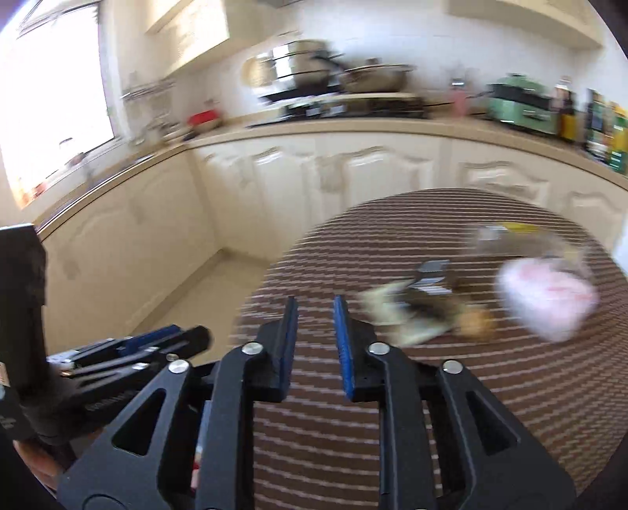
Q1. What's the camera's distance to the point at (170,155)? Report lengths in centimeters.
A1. Approximately 104.3 cm

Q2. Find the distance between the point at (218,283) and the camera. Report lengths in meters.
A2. Approximately 1.354 m

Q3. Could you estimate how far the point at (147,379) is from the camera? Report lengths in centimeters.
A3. Approximately 7.5 cm

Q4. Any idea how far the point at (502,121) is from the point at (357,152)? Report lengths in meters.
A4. Approximately 0.551 m

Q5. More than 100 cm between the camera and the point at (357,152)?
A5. No

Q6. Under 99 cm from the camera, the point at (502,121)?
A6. Yes

